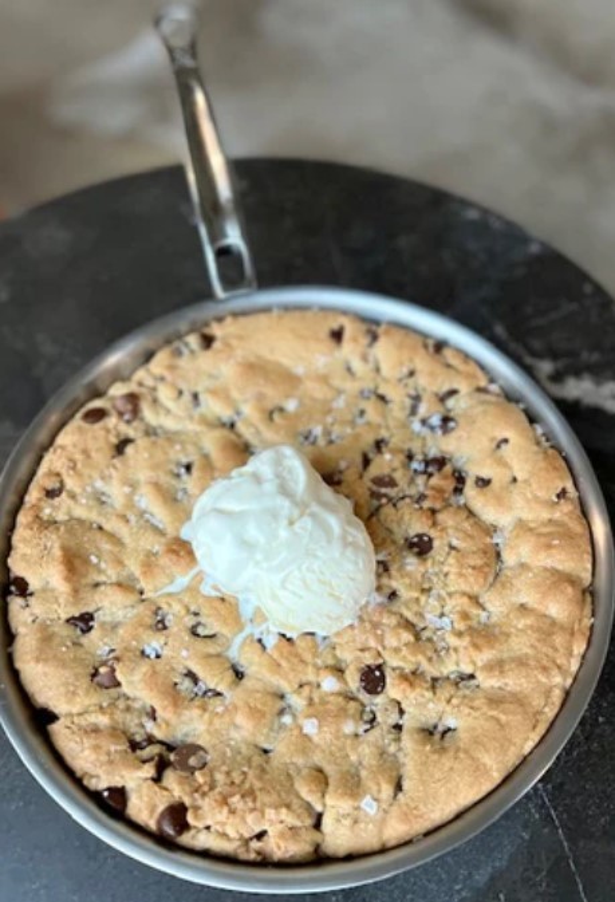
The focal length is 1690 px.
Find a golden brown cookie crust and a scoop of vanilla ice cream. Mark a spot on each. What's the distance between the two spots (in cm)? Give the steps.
Golden brown cookie crust: pixel (307, 693), depth ~ 70.3 cm
Scoop of vanilla ice cream: pixel (284, 544), depth ~ 69.9 cm
Difference across the image ~ 6.3 cm
Depth difference = 70.3 - 69.9 = 0.4 cm
Total distance = sqrt(difference across the image**2 + depth difference**2) = sqrt(6.3**2 + 0.4**2) = 6.3 cm
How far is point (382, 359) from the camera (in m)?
0.781
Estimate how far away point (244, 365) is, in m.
0.781
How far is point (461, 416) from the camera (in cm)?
76.4
